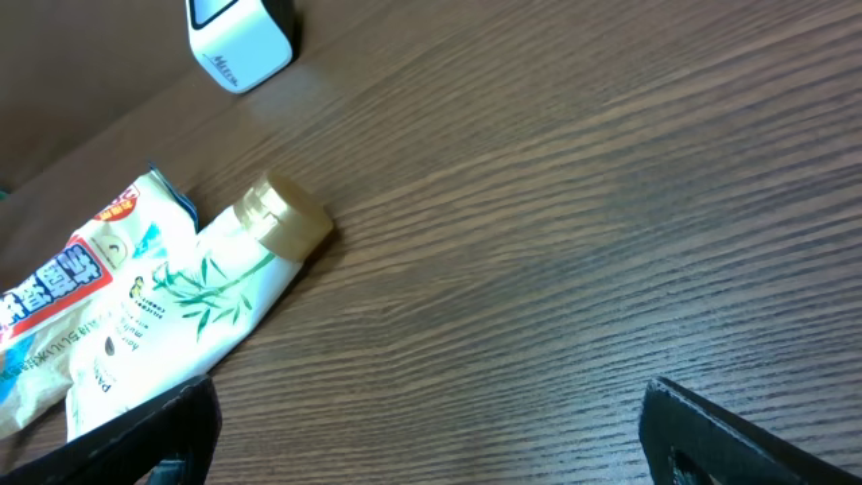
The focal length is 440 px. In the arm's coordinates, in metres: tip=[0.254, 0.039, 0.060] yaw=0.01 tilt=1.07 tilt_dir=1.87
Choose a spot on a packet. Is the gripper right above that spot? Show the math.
Packet: at (51, 315)
Spot straight below the gripper: (529, 445)
Error right in the picture ≈ -0.306 m
Error up in the picture ≈ 0.092 m
Picture right, in the arm's axes = (cos(yaw), sin(yaw)) = (cos(0.01), sin(0.01)) = (1.000, 0.010)
Picture up, in the arm's axes = (-sin(yaw), cos(yaw)) = (-0.010, 1.000)
Move = error right × picture right + error up × picture up = -0.306 × (1.000, 0.010) + 0.092 × (-0.010, 1.000) = (-0.307, 0.089) m
Goal = tip + move = (0.254, 0.039) + (-0.307, 0.089) = (-0.053, 0.128) m
Distance to move = √((-0.307)² + 0.089²) = 0.320 m
Lined up (within 0.02 m)? 0.320 ≥ 0.02, so no
